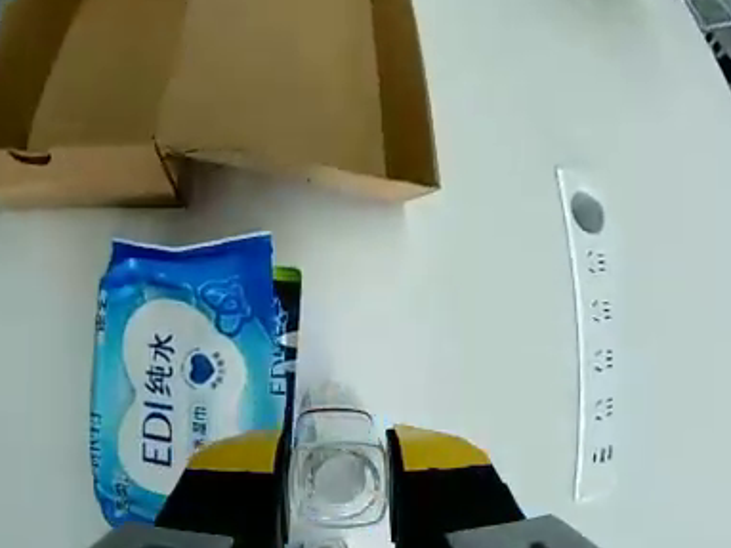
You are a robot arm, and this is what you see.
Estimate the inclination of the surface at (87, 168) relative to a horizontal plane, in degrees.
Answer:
about 89 deg
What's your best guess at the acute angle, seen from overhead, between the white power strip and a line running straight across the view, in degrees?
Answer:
about 89 deg
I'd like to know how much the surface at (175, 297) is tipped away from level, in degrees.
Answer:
about 3 deg
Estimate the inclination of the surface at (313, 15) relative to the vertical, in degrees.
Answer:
about 58 deg
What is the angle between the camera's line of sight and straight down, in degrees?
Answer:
about 16 deg
